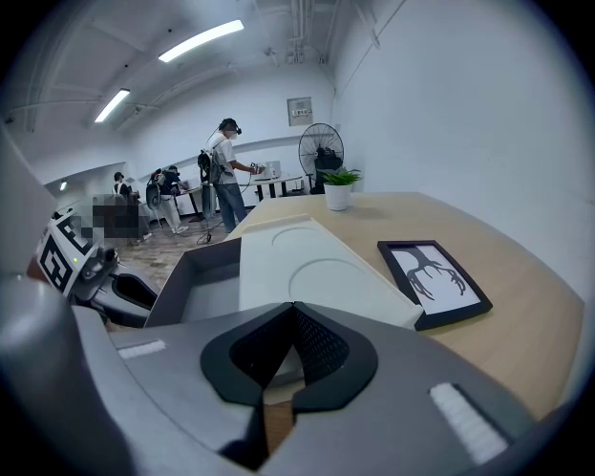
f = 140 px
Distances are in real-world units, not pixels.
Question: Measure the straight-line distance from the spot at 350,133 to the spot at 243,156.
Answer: 209.3 cm.

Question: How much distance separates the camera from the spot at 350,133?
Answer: 171.4 cm.

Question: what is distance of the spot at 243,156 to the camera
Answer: 259.9 cm.

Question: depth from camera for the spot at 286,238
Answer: 22.8 cm.

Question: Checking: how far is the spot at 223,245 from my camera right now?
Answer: 25.6 cm.

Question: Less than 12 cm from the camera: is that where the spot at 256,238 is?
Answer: No.

